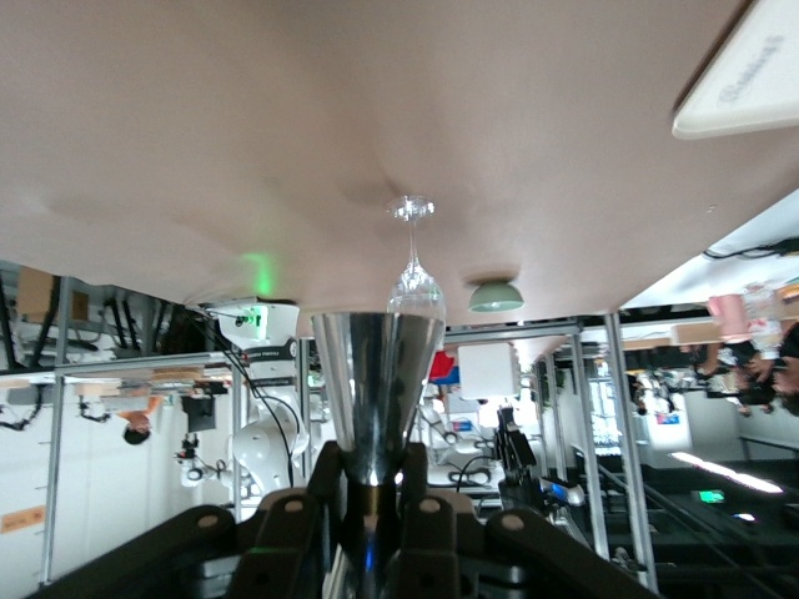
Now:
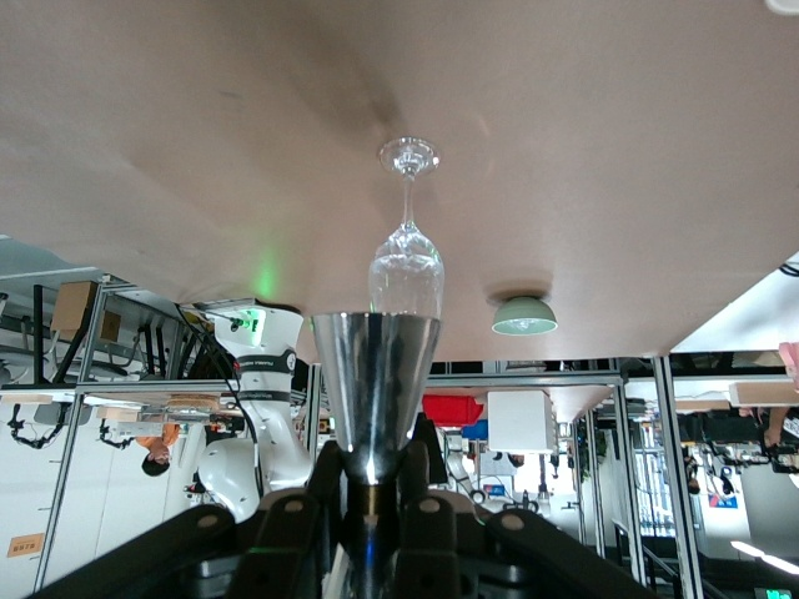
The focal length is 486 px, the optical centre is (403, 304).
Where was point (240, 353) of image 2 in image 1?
[246, 346]
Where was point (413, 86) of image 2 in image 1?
[419, 169]
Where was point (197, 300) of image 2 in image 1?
[202, 301]
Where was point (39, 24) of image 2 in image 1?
[130, 151]
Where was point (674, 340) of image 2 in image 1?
[622, 301]
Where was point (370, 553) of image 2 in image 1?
moved
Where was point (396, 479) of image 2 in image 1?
moved
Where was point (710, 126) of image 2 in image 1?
[643, 180]
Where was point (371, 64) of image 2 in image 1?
[388, 159]
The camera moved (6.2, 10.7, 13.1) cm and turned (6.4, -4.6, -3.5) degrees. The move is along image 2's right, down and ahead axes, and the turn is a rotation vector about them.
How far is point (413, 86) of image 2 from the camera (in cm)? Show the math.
In image 1: (419, 169)
Lens distortion: small
Without the rotation = (419, 169) rotated by (-6.4, 4.6, 3.5) degrees = (464, 228)
Shift in y = 228 - 86 = 142 px
Pixels from centre = 228 - 304 = -76 px
Depth = (focal length × move down - pixels from centre × move ahead) / shift = (486 × 10.7 - (-76) × 13.1) / 142 = (5200.2 - (-995.6)) / 142 = 6195.8 / 142 = 43.6 cm
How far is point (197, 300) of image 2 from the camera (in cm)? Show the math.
In image 1: (202, 301)
Lens distortion: small
Without the rotation = (202, 301) rotated by (-6.4, 4.6, 3.5) degrees = (245, 344)
Shift in x = 245 - 197 = 48 px
Pixels from centre = 245 - 403 = -158 px
Depth = (focal length × move right - pixels from centre × move ahead) / shift = (486 × 6.2 - (-158) × 13.1) / 48 = (3013.2 - (-2069.8)) / 48 = 5083 / 48 = 105.9 cm
